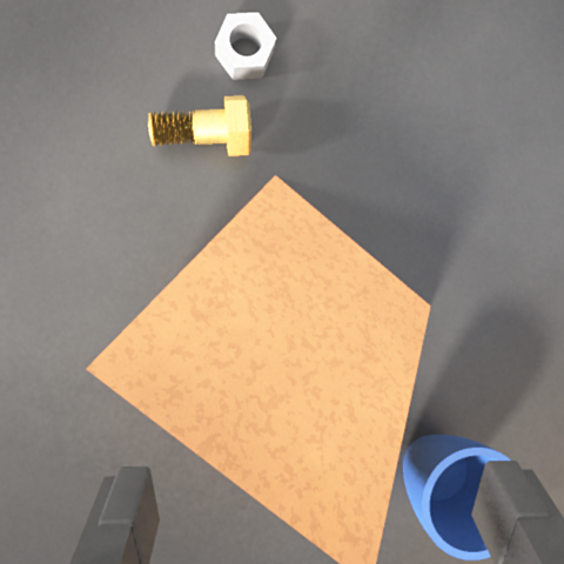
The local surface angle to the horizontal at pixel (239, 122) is 0 degrees.
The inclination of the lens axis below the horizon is 83 degrees.
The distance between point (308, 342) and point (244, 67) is 5.4 inches.
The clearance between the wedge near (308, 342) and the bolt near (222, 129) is 0.7 inches.
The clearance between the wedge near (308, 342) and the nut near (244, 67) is 2.0 inches.
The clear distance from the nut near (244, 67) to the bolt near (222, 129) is 0.5 inches.
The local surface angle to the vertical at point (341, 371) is 47 degrees.
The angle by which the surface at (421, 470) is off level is 85 degrees.
